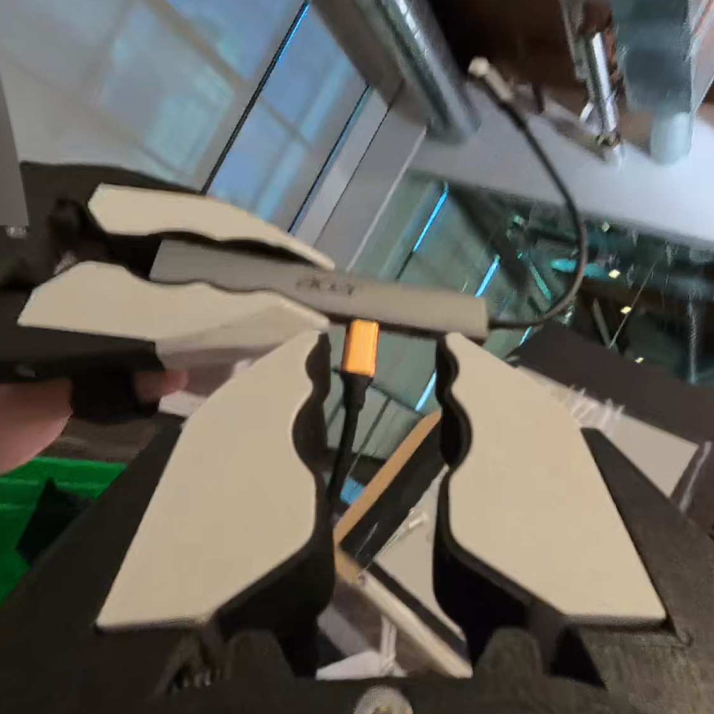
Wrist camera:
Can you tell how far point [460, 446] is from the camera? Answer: 0.093 m
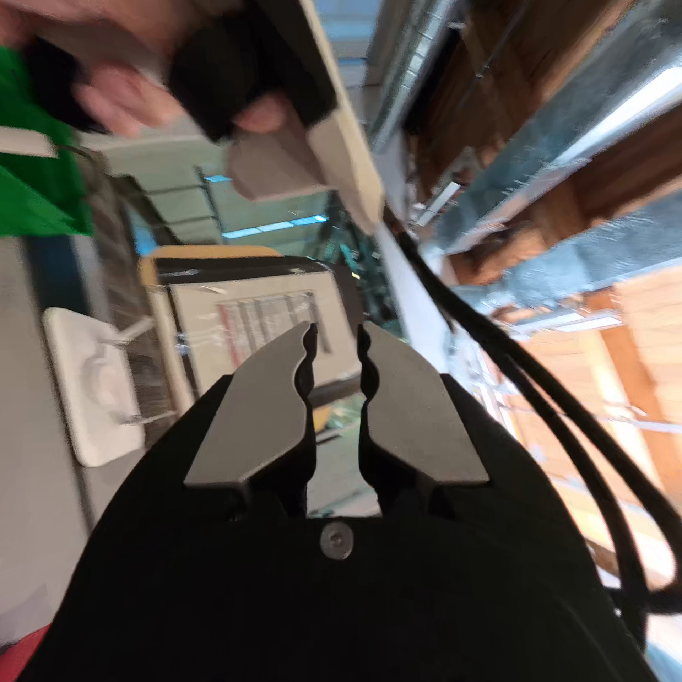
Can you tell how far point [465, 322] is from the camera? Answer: 0.110 m
